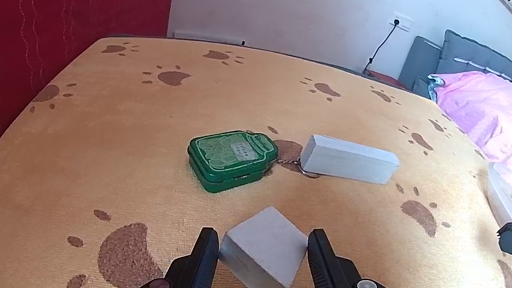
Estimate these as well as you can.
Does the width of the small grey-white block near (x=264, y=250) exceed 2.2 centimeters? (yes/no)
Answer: yes
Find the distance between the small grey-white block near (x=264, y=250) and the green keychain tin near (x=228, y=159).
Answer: 8.9 centimeters
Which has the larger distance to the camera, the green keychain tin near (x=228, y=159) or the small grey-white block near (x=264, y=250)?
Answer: the green keychain tin
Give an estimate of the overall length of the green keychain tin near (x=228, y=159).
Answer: 6.7 centimeters
